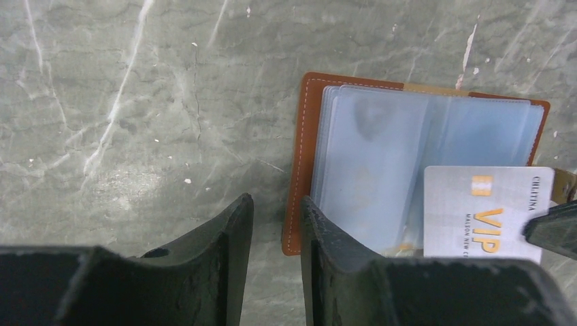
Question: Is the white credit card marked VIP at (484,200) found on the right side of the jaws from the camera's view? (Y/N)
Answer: Y.

